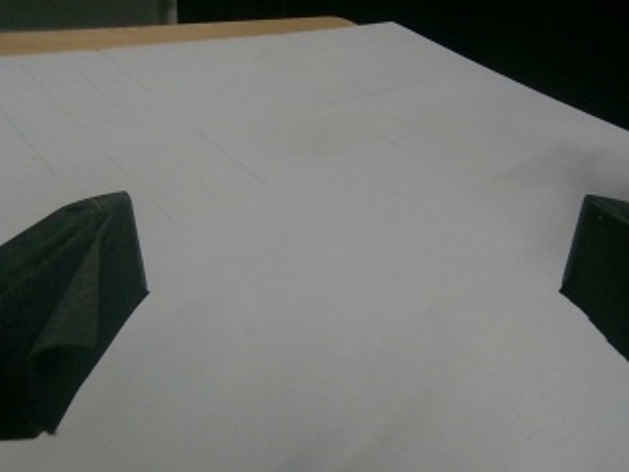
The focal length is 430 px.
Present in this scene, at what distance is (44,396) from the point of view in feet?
0.21

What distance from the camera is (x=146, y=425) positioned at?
0.14 metres

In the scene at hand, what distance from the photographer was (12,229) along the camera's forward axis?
0.641ft

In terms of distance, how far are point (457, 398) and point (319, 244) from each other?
0.10 m

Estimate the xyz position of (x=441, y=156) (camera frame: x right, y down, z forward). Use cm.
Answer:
(9.9, -6.2, 32.7)

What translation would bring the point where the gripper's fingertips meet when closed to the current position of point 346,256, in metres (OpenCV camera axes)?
(0.008, 0.015, 0.114)

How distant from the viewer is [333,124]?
332mm

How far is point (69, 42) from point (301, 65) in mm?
206

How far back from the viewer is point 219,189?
0.803 ft

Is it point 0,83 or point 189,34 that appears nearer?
point 0,83

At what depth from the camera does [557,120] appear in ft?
1.46

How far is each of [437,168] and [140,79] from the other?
234 mm

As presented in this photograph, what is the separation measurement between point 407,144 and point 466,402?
0.704 ft

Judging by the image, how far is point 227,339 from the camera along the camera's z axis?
0.565ft

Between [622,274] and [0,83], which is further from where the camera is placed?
[0,83]

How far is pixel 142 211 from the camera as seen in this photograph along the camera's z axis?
21.9 cm

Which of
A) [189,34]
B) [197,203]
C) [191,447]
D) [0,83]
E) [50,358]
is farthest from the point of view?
[189,34]

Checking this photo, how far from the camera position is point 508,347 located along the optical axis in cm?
19.4

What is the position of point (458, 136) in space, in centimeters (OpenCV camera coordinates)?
(12.5, -8.6, 36.2)

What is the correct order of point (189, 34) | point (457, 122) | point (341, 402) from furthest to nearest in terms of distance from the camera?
point (189, 34)
point (457, 122)
point (341, 402)

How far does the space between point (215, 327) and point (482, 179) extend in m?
0.23

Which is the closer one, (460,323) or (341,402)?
(341,402)

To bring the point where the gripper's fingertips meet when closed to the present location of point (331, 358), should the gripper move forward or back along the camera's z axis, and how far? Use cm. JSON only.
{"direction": "forward", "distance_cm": 6.6}

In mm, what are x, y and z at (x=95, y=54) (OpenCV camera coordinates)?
(-175, -146, 348)

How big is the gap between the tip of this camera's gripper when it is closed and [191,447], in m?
0.09

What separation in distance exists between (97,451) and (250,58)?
358mm

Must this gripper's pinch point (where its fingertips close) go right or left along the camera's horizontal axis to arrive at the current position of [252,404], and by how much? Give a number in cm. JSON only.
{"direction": "left", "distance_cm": 3.1}
